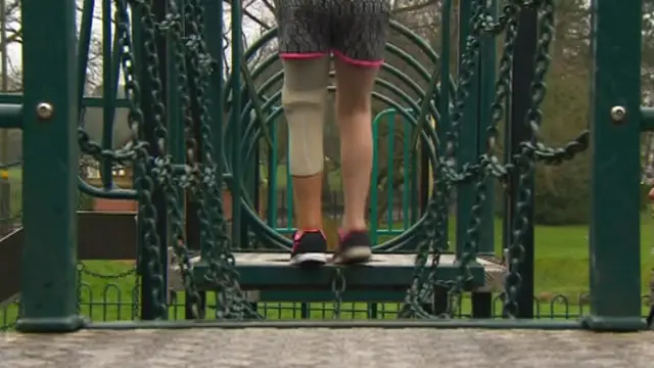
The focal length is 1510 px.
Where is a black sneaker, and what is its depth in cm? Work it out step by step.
Pixel: (353, 248)
Endpoints: (332, 262), (369, 238)
Apparent span = sqrt((369 - 332)^2 + (262 - 238)^2) = 44 px
True span ≈ 11.5 cm
Distance from the camera = focal length * true span / apparent span = 1510 * 11.5 / 44 = 394.7 cm
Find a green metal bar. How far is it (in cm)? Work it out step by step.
Pixel: (342, 323)
Endpoints: (89, 327), (579, 323)
Apparent span = sqrt((579 - 89)^2 + (327 - 323)^2) = 490 px
True span ≈ 90.8 cm
Distance from the camera = focal length * true span / apparent span = 1510 * 90.8 / 490 = 279.8 cm
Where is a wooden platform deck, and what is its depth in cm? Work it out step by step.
Pixel: (356, 277)
Endpoints: (172, 271), (503, 274)
Apparent span = sqrt((503 - 172)^2 + (274 - 271)^2) = 331 px
True span ≈ 89.5 cm
Distance from the camera = focal length * true span / apparent span = 1510 * 89.5 / 331 = 408.3 cm
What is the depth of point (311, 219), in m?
3.93
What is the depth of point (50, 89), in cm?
272.3
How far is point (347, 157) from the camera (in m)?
3.87
